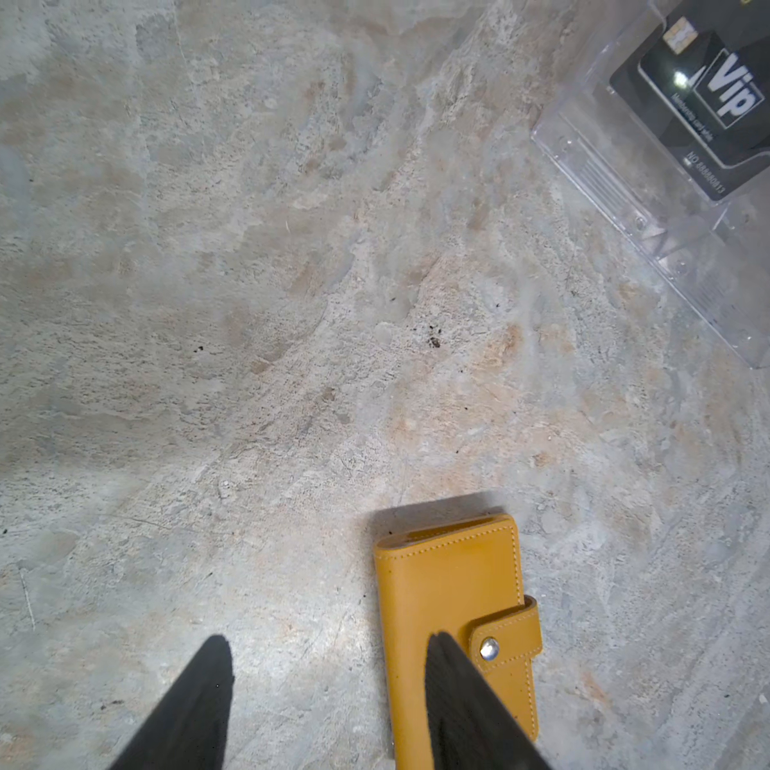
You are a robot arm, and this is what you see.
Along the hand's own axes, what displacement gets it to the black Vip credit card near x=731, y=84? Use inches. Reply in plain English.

Should be 7.5 inches right, 4.9 inches up and 7.3 inches forward.

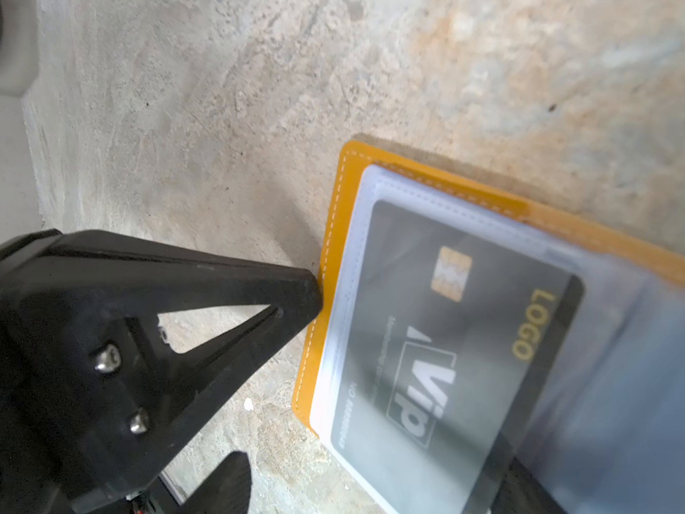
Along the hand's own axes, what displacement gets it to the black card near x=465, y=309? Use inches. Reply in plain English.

Should be 1.0 inches right, 1.5 inches up and 0.6 inches forward.

